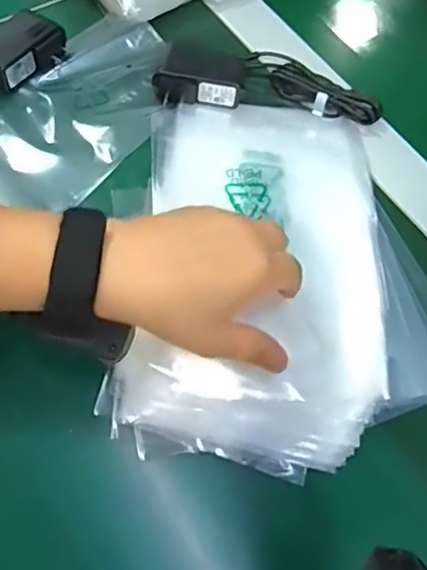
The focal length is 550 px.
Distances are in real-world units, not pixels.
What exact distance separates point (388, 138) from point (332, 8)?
2.437 ft

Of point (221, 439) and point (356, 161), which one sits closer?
point (221, 439)

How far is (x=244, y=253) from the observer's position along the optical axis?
28.6 cm

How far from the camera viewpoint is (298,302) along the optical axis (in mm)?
353

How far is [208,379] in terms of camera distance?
342 mm

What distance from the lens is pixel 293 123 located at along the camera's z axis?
0.437 meters

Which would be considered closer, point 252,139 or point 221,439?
point 221,439

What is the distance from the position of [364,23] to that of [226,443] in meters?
1.009

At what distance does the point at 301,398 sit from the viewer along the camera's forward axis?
0.347 metres

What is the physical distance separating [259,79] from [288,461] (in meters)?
0.306

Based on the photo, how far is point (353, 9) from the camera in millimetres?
1052

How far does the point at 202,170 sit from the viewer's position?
15.41 inches

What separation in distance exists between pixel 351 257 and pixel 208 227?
13.7 cm

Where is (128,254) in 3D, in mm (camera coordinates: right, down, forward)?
(-43, -17, 268)

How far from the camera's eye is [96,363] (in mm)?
352

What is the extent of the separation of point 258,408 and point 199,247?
0.118 metres

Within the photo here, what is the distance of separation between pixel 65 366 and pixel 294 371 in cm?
14.4

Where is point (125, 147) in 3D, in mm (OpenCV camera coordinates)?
(-71, -110, 416)

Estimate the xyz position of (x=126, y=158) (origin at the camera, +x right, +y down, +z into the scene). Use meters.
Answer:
(-0.069, -0.101, 0.413)

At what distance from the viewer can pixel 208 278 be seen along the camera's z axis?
0.921 feet
